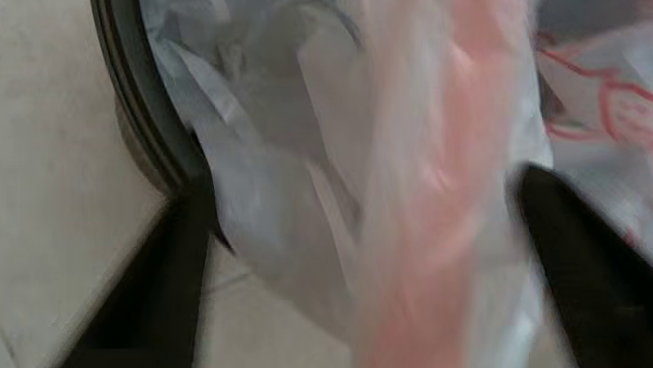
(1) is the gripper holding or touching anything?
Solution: Looks like thin translucent plastic between the fingers, contact unclear
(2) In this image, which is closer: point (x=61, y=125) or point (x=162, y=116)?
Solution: point (x=162, y=116)
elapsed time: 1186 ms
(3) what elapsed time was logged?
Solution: 1186 ms
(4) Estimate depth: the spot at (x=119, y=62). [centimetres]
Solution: 15.5
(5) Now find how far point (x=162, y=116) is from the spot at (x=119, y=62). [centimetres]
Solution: 1.9
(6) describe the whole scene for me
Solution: A close, blurry view of crumpled translucent plastic, with a pinkish strip running down the middle and red markings on the right. A dark curved rim sits at the upper left, over a pale tiled floor. Two dark gripper fingers reach in from the lower left and the right.
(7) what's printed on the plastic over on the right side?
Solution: It has red line markings on a whitish, see-through background.
